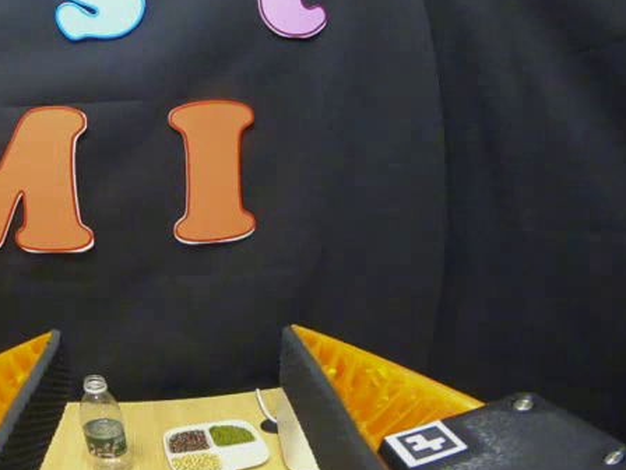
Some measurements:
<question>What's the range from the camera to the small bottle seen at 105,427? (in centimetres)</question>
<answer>51.8 cm</answer>
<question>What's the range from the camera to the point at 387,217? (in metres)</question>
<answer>0.980 m</answer>
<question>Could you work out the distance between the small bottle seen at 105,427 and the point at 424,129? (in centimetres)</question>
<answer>89.3 cm</answer>
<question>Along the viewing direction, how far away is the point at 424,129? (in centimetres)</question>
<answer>98.3 cm</answer>
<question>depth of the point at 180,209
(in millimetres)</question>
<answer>823 mm</answer>
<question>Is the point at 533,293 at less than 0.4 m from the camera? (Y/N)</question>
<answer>N</answer>
